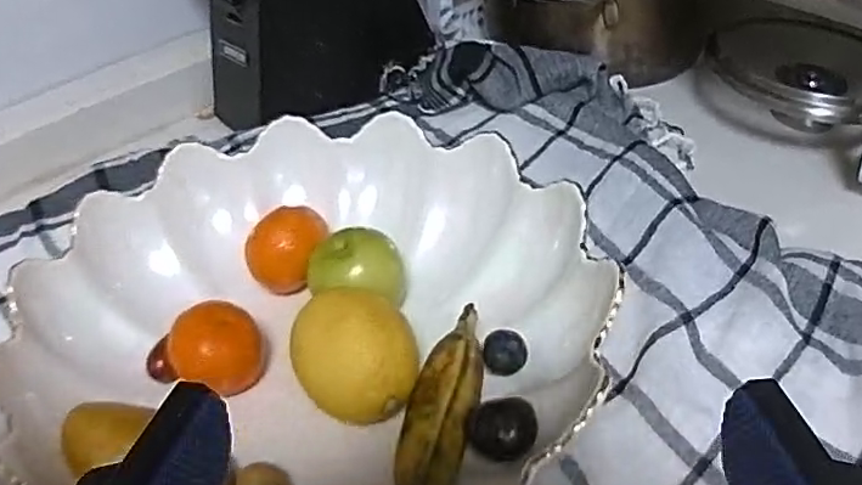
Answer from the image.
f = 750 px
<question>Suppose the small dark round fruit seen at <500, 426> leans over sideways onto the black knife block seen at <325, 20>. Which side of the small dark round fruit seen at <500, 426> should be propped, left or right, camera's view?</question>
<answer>Left</answer>
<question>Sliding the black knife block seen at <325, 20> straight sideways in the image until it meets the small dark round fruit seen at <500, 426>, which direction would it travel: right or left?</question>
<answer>Right</answer>
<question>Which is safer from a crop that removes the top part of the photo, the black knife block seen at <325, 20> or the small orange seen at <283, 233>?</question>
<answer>The small orange</answer>
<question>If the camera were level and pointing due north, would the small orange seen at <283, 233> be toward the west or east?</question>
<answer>West</answer>
